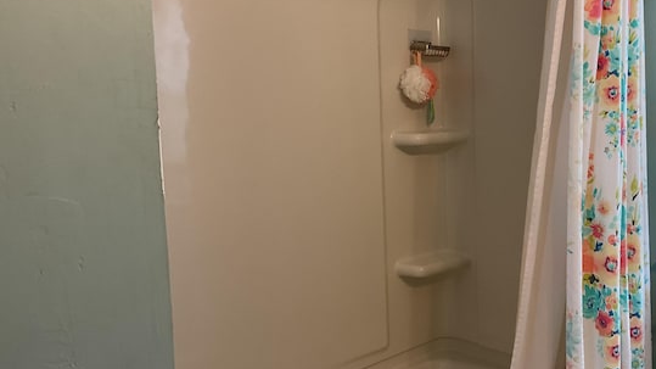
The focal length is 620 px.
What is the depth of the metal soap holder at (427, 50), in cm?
222.1
